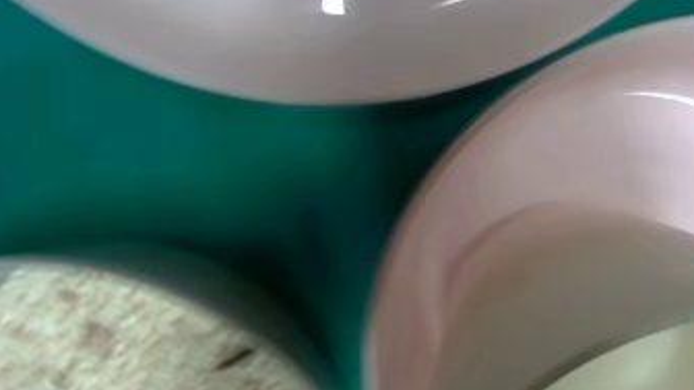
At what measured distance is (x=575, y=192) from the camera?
0.138m

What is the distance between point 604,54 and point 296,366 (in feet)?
0.302

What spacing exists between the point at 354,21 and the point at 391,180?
36 mm

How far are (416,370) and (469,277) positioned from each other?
0.072 ft

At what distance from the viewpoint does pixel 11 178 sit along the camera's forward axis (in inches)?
6.41

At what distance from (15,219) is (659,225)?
146 mm

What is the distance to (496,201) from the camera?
0.136 metres

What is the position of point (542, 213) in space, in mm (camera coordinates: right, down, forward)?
(41, 4, 138)

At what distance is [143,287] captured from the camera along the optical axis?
15.1cm

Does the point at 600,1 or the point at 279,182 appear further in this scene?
the point at 279,182

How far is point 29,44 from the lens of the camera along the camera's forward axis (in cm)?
15.5

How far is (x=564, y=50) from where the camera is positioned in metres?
0.143

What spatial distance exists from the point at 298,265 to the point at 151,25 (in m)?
0.061

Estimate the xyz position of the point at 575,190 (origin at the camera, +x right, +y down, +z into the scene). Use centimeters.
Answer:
(4.8, -0.1, 13.8)

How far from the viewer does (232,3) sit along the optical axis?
0.474ft

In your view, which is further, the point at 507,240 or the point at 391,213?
the point at 391,213

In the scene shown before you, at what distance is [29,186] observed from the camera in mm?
163

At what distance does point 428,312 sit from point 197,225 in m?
0.060

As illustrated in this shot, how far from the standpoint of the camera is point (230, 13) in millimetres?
144

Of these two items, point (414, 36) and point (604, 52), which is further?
point (414, 36)

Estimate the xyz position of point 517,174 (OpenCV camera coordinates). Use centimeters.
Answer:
(3.5, -0.4, 13.5)
